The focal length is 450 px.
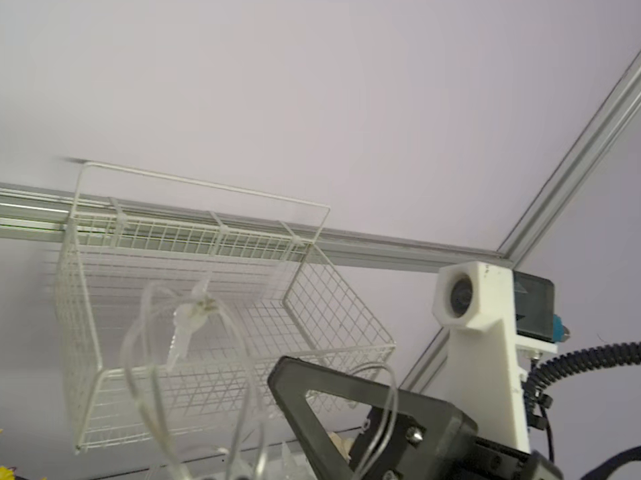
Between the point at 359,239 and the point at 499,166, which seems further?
the point at 499,166

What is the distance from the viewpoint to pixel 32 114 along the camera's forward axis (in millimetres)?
300

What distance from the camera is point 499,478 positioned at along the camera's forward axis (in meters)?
0.203

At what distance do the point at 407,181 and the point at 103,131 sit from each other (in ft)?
1.208

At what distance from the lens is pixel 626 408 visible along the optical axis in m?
0.705

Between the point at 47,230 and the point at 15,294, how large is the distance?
3.61 inches

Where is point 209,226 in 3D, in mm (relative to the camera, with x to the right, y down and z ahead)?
(-106, -12, 412)

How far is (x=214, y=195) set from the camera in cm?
43.2

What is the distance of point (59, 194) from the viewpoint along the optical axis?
336 mm

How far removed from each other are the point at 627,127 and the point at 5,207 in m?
0.786

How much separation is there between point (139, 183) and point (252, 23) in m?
0.156

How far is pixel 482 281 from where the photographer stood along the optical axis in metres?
0.241

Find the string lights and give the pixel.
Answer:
(189, 320)

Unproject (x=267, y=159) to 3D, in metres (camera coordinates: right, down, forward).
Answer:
(-0.055, -0.074, 0.443)

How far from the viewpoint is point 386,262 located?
2.088 feet

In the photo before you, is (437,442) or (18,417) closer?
(437,442)

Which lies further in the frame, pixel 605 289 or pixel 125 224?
pixel 605 289

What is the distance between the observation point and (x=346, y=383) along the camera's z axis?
0.210m
